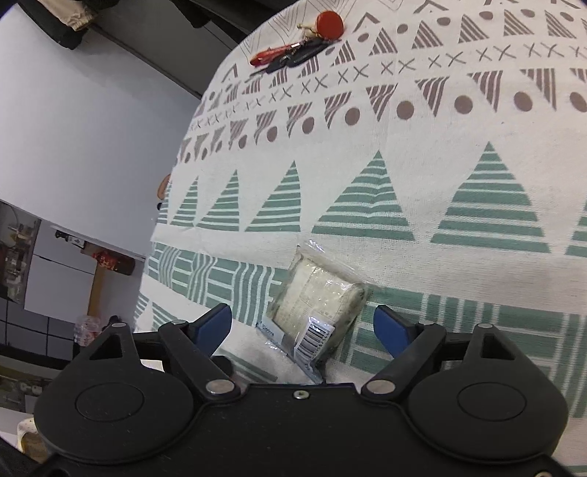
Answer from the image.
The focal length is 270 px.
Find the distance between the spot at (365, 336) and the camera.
15.5cm
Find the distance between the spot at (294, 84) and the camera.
26.9cm
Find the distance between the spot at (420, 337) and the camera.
8.0cm
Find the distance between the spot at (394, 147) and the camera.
17.7cm
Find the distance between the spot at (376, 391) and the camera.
5.5cm
